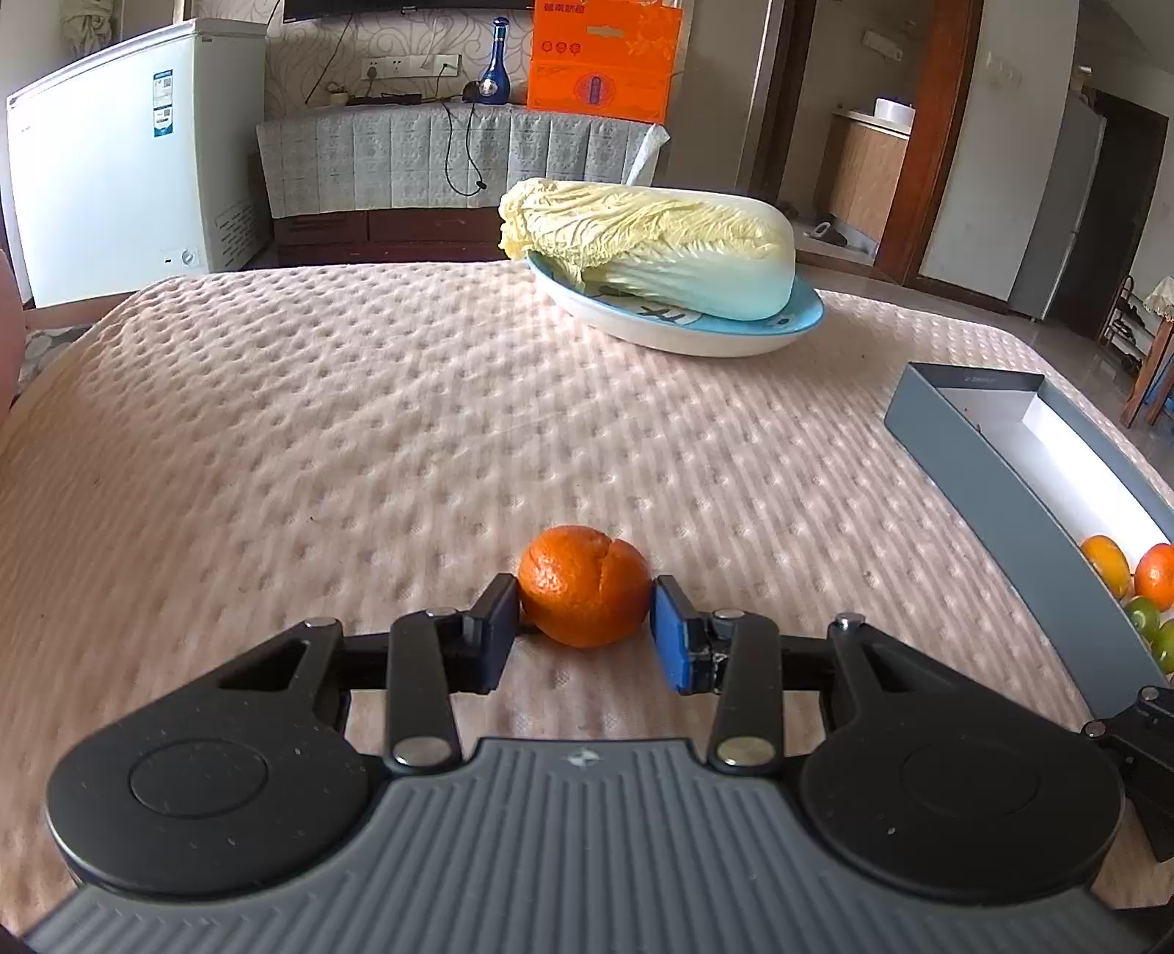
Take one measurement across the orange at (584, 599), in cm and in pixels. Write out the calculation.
Real size ≈ 3.4 cm
Edges: (584, 526), (584, 649)
Apparent size = 649 − 526 = 123 px
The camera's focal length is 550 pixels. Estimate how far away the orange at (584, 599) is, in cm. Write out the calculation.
Depth = focal length × real size ÷ apparent size = 550 × 3.4 ÷ 123 = 15.2 cm
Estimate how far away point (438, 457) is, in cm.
22.5
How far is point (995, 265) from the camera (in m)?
2.258
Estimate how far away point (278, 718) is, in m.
0.061
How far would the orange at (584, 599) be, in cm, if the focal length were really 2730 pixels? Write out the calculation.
Depth = focal length × real size ÷ apparent size = 2730 × 3.4 ÷ 123 = 75.5 cm
